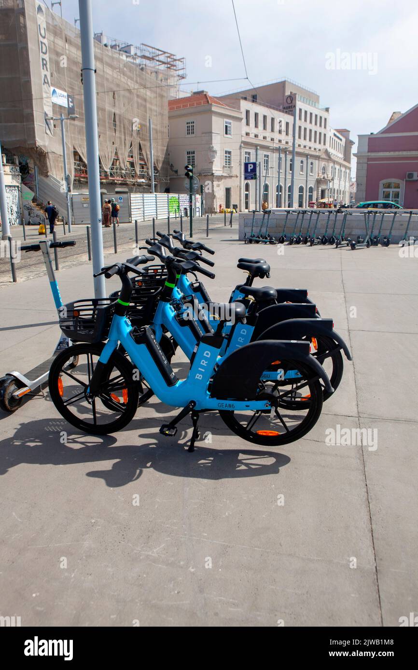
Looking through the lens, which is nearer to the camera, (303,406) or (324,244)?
(303,406)

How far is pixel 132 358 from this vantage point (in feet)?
10.6

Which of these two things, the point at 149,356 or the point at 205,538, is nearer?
the point at 205,538

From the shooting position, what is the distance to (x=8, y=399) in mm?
3748

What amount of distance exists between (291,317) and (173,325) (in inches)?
37.8

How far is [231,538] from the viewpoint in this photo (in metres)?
2.43

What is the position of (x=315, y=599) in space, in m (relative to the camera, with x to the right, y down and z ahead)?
(0.46, 1.14, 2.06)

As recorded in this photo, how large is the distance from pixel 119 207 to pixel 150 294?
29179 mm

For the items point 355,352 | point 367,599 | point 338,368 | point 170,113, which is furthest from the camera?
point 170,113

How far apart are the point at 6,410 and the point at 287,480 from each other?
223 cm

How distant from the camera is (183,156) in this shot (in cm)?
5109

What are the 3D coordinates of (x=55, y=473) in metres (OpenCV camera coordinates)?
(-0.96, 0.86, 3.00)

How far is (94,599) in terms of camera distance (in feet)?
6.77

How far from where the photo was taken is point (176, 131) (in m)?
51.6

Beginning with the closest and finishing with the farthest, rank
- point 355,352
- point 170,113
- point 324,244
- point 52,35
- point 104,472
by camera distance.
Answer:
point 104,472
point 355,352
point 324,244
point 52,35
point 170,113

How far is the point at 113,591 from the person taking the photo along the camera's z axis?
210 centimetres

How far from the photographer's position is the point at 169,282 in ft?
11.2

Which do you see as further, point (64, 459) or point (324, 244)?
point (324, 244)

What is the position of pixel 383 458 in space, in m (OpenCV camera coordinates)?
(1.15, 0.81, 3.17)

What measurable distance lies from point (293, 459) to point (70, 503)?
142 centimetres

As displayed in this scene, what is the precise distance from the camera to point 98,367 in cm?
323

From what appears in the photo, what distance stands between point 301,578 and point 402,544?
578 millimetres

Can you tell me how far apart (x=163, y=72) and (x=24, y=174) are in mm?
27814
